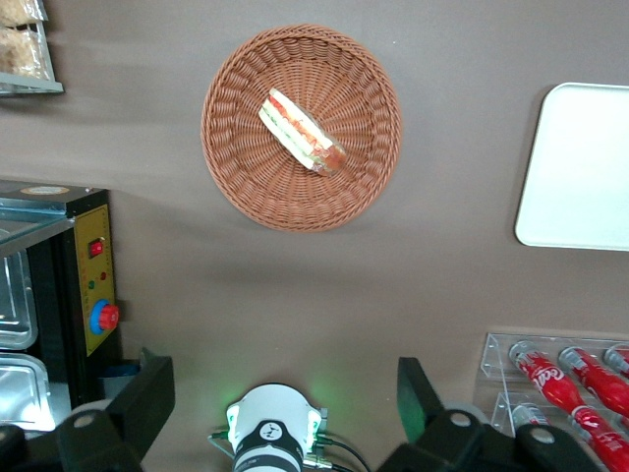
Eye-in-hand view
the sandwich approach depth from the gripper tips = 14.7 in.
